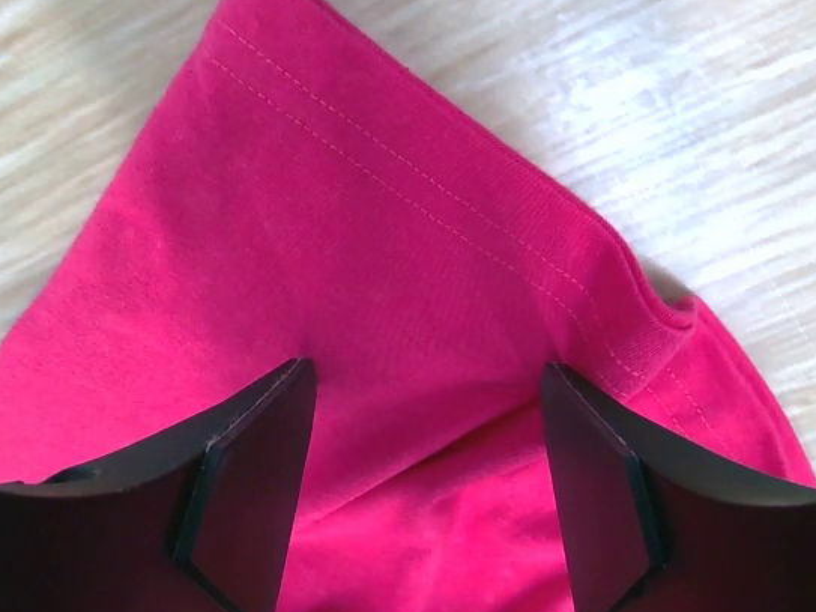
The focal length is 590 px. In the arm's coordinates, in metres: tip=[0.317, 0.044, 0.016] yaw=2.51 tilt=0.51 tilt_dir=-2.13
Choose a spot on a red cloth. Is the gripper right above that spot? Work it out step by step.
Red cloth: pixel (304, 203)
Going straight down, the gripper lands at: (424, 376)
Gap right in the picture ~ -0.028 m
Gap up in the picture ~ 0.043 m
Picture right, in the arm's axes = (cos(yaw), sin(yaw)) = (cos(2.51), sin(2.51)) = (-0.807, 0.590)
Picture up, in the arm's axes = (-sin(yaw), cos(yaw)) = (-0.590, -0.807)
Move = gap right * picture right + gap up * picture up = -0.028 * (-0.807, 0.590) + 0.043 * (-0.590, -0.807) = (-0.003, -0.051) m
Target = tip + move = (0.317, 0.044) + (-0.003, -0.051) = (0.314, -0.007) m
Length of the move = sqrt((-0.003)**2 + (-0.051)**2) = 0.051 m
Lined up (within 0.02 m)? 0.051 >= 0.02, so no
